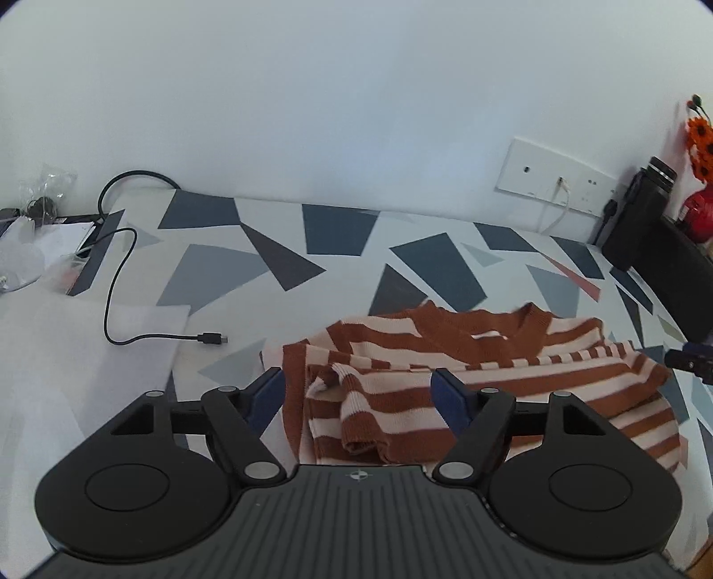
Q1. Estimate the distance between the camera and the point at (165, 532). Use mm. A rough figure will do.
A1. 38 mm

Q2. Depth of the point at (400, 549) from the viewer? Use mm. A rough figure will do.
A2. 40 mm

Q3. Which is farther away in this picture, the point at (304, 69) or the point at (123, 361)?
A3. the point at (304, 69)

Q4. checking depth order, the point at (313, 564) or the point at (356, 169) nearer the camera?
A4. the point at (313, 564)

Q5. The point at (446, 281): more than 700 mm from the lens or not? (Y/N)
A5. N

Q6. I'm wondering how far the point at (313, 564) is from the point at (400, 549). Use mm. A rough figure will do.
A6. 14 mm

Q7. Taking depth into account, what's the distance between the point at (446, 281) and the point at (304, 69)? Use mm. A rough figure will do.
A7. 304 mm

